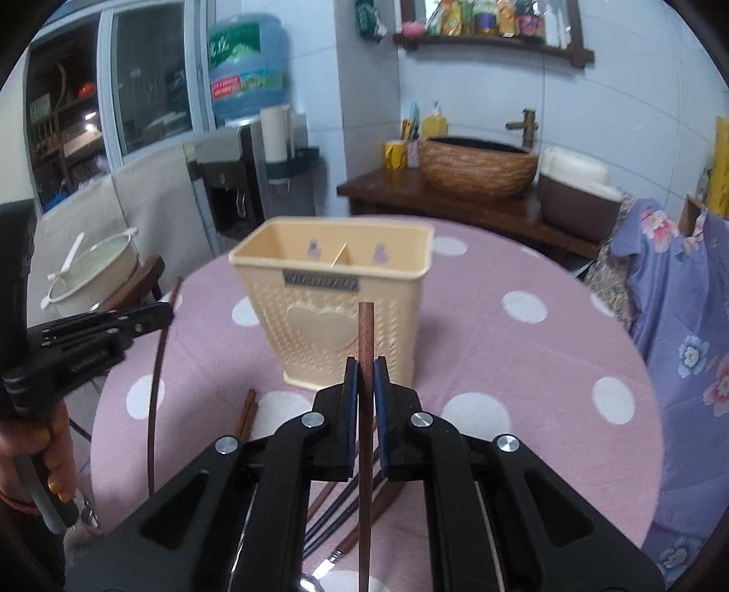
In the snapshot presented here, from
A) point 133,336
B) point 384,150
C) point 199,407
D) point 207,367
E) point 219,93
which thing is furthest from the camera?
point 384,150

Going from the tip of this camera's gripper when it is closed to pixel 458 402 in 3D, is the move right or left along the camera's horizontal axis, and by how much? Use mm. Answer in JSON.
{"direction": "right", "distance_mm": 91}

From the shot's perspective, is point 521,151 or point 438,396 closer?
point 438,396

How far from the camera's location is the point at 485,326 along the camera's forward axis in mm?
330

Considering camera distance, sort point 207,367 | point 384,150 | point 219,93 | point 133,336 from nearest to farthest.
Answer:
point 133,336 < point 207,367 < point 219,93 < point 384,150

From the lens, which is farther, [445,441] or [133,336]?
[133,336]

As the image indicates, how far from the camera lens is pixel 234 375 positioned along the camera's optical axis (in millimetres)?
289

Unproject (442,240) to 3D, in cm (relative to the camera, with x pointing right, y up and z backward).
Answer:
(14.7, 10.2, -51.2)

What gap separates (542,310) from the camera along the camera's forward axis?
34.5cm

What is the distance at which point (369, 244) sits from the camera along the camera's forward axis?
229mm

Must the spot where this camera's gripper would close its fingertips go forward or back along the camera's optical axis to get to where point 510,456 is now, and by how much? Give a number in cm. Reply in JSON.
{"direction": "back", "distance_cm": 7.0}

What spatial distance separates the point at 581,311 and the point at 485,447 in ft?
1.30

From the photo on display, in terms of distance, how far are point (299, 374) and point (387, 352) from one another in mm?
109

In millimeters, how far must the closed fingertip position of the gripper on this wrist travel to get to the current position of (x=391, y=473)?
65

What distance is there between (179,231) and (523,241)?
3.788 ft

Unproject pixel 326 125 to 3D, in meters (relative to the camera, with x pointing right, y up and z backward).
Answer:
(-0.128, 0.563, -0.810)

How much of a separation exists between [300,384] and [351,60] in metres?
0.96

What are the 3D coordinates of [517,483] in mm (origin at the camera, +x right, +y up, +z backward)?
(38, -47, -50)

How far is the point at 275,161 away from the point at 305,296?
2.292ft

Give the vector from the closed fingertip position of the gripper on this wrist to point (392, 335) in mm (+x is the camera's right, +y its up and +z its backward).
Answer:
(18, 7, -65)

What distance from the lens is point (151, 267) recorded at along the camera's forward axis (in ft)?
1.60

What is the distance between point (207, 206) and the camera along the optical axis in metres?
0.96

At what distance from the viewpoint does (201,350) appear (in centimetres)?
32.1

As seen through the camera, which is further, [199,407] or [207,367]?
[207,367]

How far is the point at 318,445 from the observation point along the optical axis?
71 millimetres

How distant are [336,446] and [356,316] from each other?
0.12 m

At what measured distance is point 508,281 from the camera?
403 mm
